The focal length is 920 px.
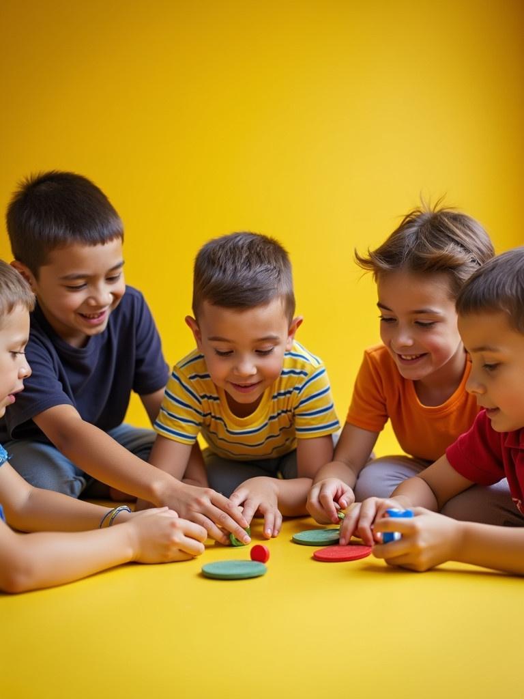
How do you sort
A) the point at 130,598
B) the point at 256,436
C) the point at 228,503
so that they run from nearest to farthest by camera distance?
the point at 130,598, the point at 228,503, the point at 256,436

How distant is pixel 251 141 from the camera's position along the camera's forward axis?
3012mm

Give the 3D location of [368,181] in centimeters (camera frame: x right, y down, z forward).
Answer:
(36, -56, 307)

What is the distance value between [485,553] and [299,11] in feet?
7.20

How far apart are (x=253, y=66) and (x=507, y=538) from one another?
6.90 ft

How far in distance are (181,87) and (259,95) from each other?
0.26 m

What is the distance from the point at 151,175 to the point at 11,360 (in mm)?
1660

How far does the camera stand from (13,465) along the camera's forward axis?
76.7 inches

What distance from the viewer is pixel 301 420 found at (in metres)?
1.84

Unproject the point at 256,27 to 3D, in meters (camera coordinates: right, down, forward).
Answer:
(-0.02, -1.04, 2.97)

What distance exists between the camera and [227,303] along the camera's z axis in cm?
169

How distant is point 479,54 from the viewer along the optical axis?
3062 mm

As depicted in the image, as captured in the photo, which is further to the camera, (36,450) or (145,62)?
(145,62)

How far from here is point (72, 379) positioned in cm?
202

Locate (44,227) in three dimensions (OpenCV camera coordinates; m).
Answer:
(-0.45, -0.25, 1.88)

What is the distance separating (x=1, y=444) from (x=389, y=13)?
191cm

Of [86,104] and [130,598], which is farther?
[86,104]

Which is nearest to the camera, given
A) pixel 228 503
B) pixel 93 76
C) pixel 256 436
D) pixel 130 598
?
pixel 130 598

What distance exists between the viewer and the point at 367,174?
3.07 meters

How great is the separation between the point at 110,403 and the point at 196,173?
109 centimetres

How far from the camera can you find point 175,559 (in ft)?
4.84

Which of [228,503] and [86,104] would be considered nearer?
[228,503]

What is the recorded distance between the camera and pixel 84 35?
9.36 ft
